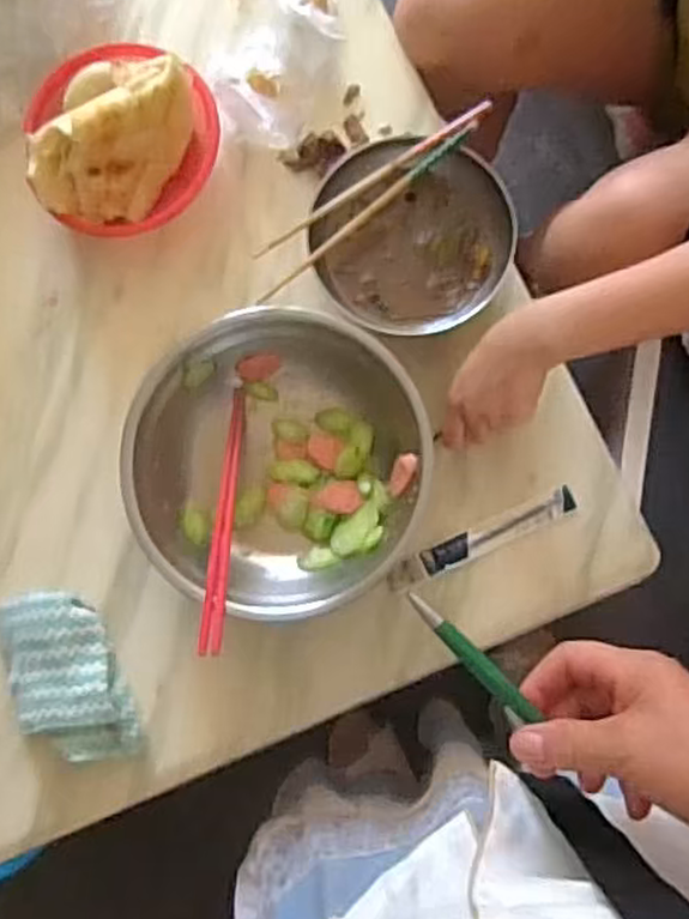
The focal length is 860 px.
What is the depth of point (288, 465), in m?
0.695
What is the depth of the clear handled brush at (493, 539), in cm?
74.1
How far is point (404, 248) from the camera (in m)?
0.702
